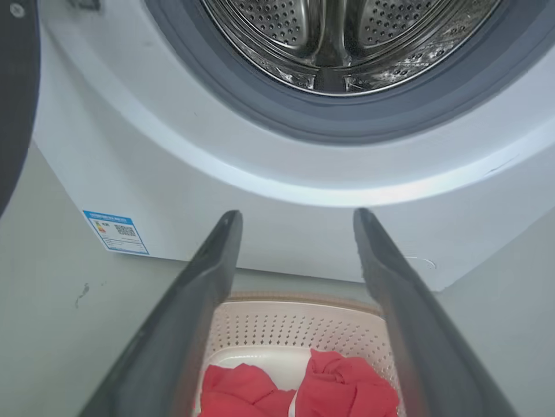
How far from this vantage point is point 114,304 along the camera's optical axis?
1.596 feet

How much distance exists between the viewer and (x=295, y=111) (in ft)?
0.935

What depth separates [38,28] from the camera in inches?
7.97

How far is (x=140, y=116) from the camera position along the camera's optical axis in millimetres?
297

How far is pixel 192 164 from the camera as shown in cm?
32.7

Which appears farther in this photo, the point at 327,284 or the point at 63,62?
the point at 327,284

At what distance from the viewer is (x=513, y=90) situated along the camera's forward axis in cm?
23.5

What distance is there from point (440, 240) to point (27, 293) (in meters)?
0.647

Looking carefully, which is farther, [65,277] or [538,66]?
[65,277]

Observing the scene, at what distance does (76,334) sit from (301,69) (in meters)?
0.624

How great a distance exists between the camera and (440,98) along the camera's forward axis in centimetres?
25.3

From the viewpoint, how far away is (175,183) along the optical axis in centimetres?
35.4

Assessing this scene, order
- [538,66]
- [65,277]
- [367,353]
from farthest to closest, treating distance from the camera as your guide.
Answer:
1. [65,277]
2. [367,353]
3. [538,66]

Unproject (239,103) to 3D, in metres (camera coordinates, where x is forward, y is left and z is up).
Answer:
(0.284, 0.037, 0.103)

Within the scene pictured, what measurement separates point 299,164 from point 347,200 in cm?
7.6

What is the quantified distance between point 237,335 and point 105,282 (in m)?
0.254

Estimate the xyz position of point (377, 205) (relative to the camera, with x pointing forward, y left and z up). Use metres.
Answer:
(0.341, -0.122, 0.004)

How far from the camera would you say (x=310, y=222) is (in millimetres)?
384

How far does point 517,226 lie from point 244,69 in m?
0.394

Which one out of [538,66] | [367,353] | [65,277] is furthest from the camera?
[65,277]

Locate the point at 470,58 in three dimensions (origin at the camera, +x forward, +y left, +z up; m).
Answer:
(0.251, -0.184, 0.144)

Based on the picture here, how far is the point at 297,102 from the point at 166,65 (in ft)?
0.426
